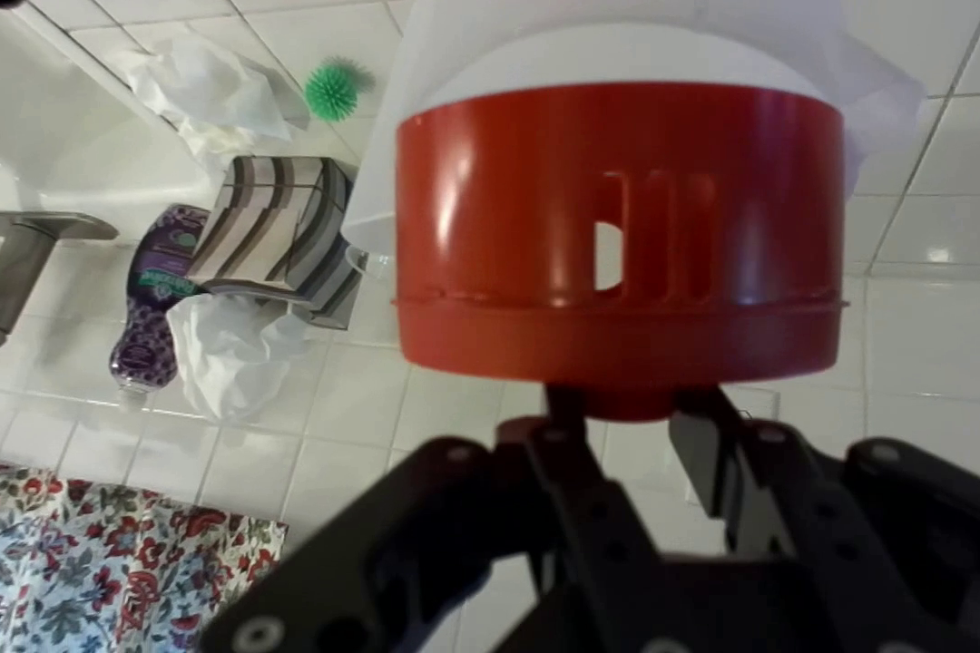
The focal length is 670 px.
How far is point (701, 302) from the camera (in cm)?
13.1
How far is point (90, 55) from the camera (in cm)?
54.3
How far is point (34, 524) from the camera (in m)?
0.728
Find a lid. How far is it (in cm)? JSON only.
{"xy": [505, 209], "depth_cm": 13.4}
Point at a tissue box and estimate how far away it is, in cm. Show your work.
Pixel: (260, 227)
Endpoints: (265, 300), (299, 156)
Span in pixels = √((299 - 265)² + (300 - 156)²) = 148 px
Actual span ≈ 13.7 cm
Distance from the camera = focal length · actual span / span in pixels = 670 · 13.7 / 148 = 62.0 cm
